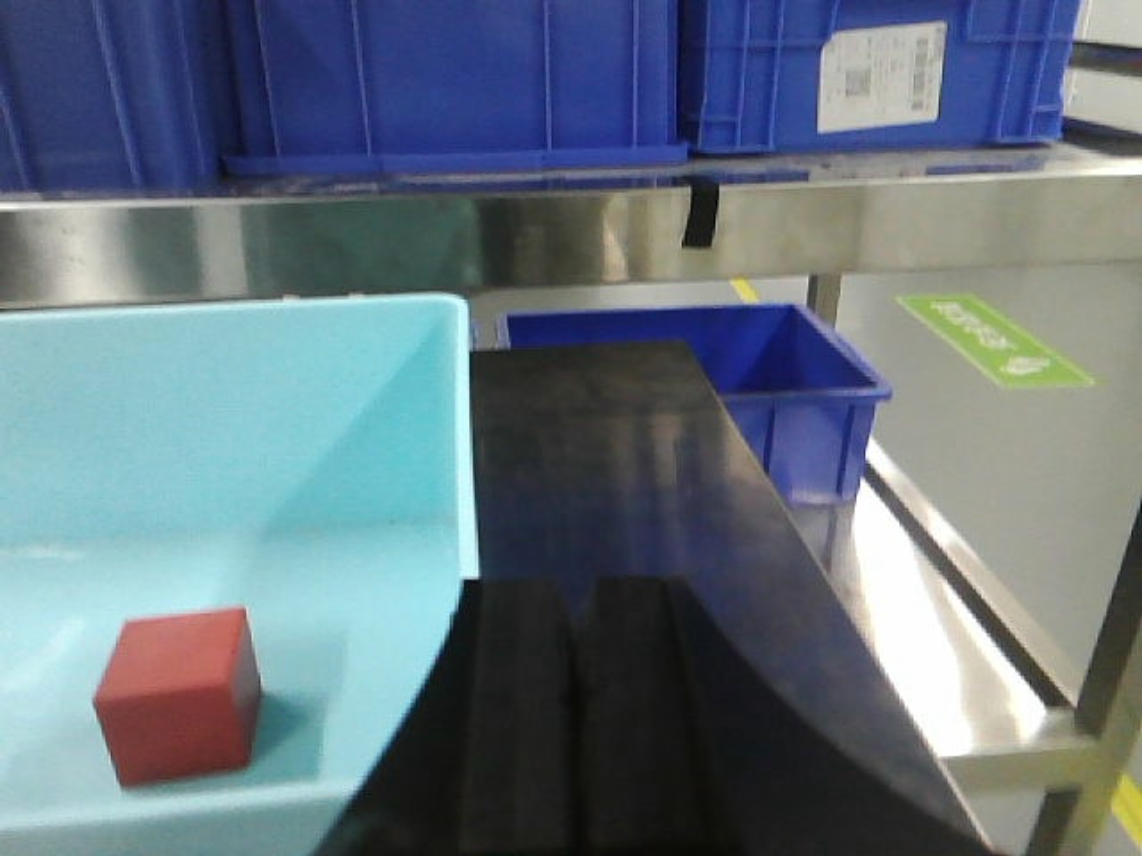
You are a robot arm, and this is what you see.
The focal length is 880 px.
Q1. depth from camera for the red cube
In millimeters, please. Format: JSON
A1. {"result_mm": 248}

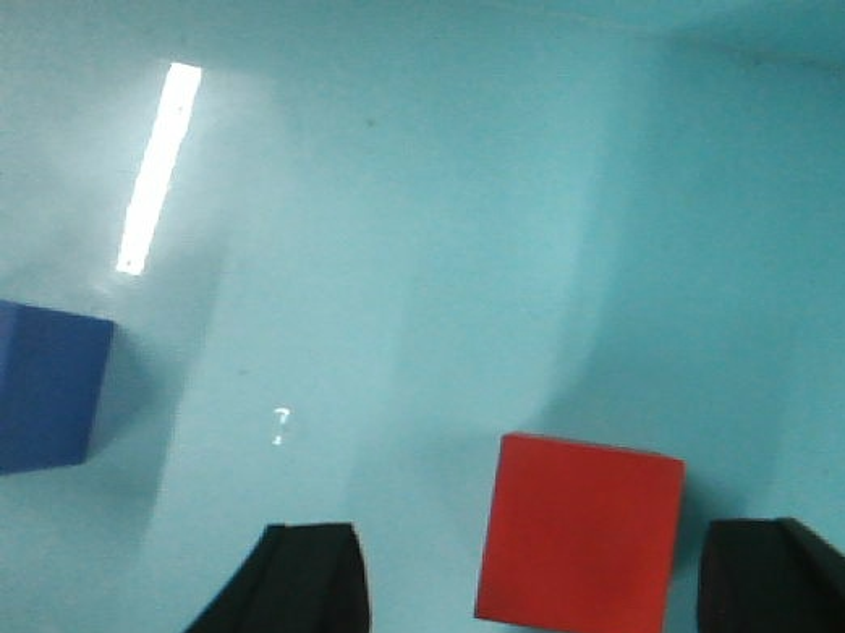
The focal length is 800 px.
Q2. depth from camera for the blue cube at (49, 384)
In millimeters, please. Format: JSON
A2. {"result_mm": 176}

